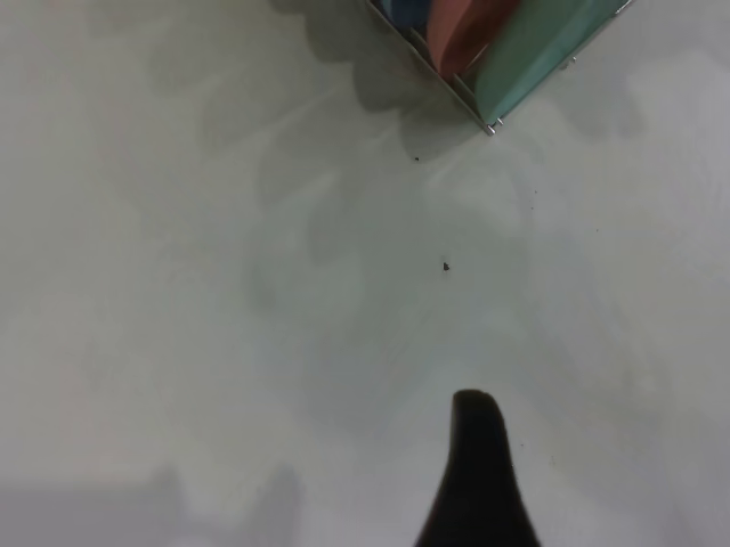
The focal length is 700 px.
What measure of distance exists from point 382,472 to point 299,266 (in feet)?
0.365

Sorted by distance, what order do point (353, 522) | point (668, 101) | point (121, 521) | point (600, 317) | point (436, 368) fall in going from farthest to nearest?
point (668, 101), point (600, 317), point (436, 368), point (353, 522), point (121, 521)

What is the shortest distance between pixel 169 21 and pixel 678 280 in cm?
34.5

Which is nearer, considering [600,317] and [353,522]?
[353,522]

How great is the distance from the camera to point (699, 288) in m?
0.463

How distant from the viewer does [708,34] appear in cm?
54.2

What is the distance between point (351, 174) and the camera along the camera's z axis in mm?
385

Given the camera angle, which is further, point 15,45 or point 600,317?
point 600,317

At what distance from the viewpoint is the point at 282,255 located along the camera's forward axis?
35.5 cm

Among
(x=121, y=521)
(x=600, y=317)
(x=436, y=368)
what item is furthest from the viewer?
(x=600, y=317)

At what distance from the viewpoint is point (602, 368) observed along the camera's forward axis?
41.4cm

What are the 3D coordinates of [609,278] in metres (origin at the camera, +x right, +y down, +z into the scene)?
(0.147, -0.002, 0.436)

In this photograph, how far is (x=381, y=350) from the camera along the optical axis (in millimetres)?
362

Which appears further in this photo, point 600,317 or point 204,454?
point 600,317

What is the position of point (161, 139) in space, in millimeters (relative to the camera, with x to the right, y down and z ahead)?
(-104, -71, 347)

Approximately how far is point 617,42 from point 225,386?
0.371 meters

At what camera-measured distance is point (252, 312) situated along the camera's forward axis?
0.340 metres

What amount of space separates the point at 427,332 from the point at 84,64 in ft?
0.714

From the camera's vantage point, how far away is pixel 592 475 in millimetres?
391

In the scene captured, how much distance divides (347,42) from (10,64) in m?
0.178

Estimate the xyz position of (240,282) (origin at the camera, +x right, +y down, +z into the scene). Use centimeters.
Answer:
(-6.5, 0.0, 34.2)

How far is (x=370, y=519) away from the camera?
334mm

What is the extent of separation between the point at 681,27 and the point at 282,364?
0.409 meters
